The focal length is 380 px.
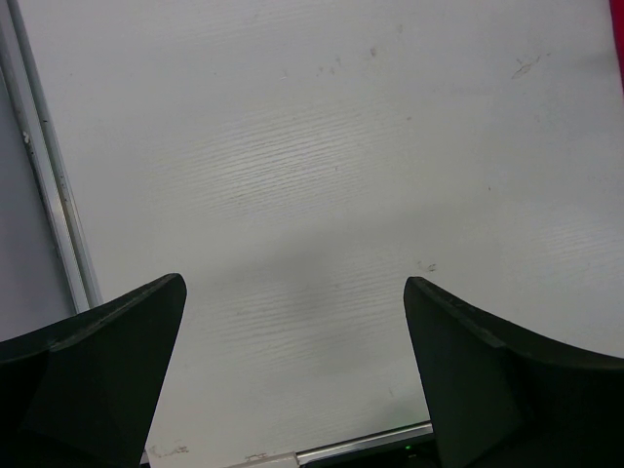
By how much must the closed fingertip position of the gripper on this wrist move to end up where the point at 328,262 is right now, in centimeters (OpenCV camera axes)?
(2.3, 0.3, 18.1)

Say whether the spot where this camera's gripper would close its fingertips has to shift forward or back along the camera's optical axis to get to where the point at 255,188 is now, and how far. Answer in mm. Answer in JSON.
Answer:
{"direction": "forward", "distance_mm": 175}

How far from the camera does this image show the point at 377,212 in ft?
1.08

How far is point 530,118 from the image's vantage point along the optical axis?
32.4 centimetres

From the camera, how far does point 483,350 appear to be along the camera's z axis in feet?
0.28

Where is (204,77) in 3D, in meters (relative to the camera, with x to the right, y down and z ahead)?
(-0.086, -0.136, 0.316)

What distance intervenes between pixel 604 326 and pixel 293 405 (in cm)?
28.8

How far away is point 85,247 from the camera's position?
0.33 m

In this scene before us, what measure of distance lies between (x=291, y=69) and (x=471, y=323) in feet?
0.92

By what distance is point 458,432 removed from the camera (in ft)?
0.32

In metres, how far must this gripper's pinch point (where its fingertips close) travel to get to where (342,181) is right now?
0.19

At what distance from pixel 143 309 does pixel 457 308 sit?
0.09 meters

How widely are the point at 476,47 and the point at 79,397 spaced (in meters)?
0.36

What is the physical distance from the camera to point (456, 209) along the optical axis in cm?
32.9

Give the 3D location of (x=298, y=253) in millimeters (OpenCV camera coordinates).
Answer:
(-8, 11, 329)

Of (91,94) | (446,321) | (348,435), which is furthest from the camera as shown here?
(348,435)

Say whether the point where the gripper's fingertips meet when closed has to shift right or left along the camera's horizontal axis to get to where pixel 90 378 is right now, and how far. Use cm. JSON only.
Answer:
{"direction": "left", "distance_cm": 4.4}

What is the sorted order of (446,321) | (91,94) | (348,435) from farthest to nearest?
(348,435) → (91,94) → (446,321)

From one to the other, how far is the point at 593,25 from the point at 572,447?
1.273ft

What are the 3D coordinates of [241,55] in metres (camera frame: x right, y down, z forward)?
(-0.055, -0.154, 0.315)

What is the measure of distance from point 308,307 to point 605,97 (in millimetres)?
313

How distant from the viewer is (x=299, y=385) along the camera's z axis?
0.34 m

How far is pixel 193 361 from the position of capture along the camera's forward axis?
13.20 inches

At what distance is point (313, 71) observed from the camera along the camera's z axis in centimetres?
31.7

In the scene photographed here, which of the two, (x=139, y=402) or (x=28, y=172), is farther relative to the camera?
(x=28, y=172)

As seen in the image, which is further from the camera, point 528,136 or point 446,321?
point 528,136

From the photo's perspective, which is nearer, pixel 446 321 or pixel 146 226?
pixel 446 321
